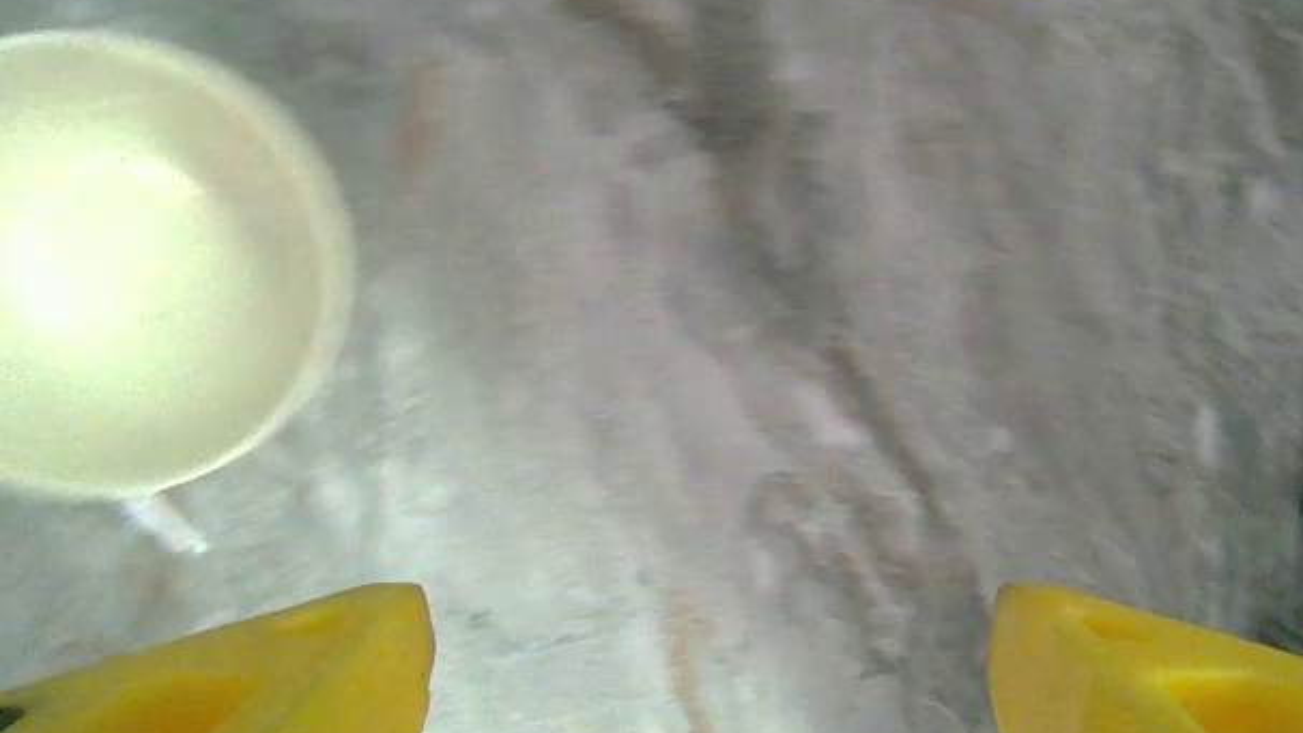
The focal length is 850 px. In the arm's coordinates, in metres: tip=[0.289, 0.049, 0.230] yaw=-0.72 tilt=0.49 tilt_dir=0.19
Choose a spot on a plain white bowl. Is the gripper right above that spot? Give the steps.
Plain white bowl: at (140, 259)
Where the gripper would land: (522, 374)
Error right in the image ≈ -0.111 m
Error up in the image ≈ 0.042 m
Image right, in the arm's axes = (cos(yaw), sin(yaw)) = (cos(-0.72), sin(-0.72)) = (0.752, -0.659)
Image up, in the arm's axes = (-sin(yaw), cos(yaw)) = (0.659, 0.752)
Move = error right · image right + error up · image up = -0.111 · (0.752, -0.659) + 0.042 · (0.659, 0.752) = (-0.056, 0.105) m
Target = tip + move = (0.289, 0.049) + (-0.056, 0.105) = (0.233, 0.154) m
Length of the move = √((-0.056)² + 0.105²) = 0.119 m
Lined up (within 0.02 m)? 0.119 ≥ 0.02, so no
